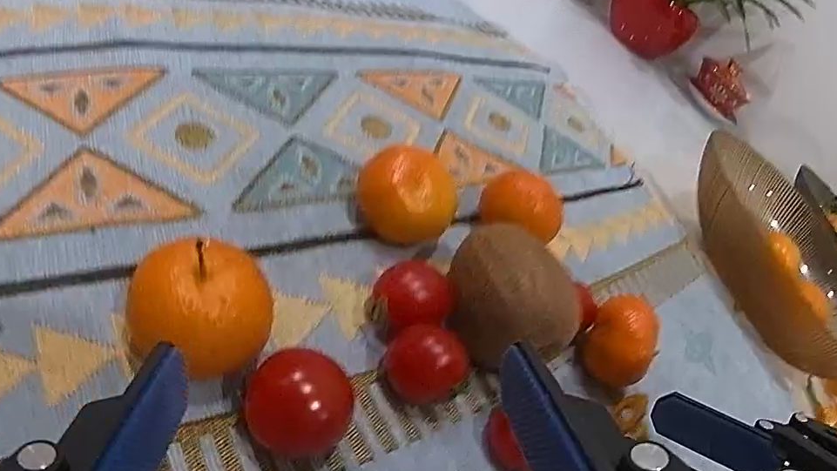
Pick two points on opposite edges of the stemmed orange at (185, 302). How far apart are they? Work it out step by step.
True size ≈ 4.5 cm
Edges: (128, 283), (271, 331)
Size in pixels = √((271 − 128)² + (331 − 283)²) = 151 px
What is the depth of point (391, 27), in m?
0.373
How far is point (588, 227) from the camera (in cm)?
31.0
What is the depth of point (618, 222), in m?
0.330
